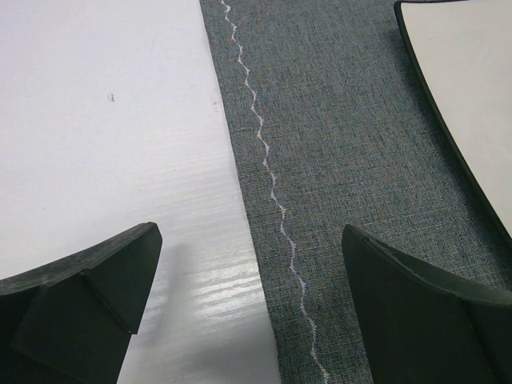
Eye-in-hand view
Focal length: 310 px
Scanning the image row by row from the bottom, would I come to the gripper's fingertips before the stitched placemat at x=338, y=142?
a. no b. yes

b.

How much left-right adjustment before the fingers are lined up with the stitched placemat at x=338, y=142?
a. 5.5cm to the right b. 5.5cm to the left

a.

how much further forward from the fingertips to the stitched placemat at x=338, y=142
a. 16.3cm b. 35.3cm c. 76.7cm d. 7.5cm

d.

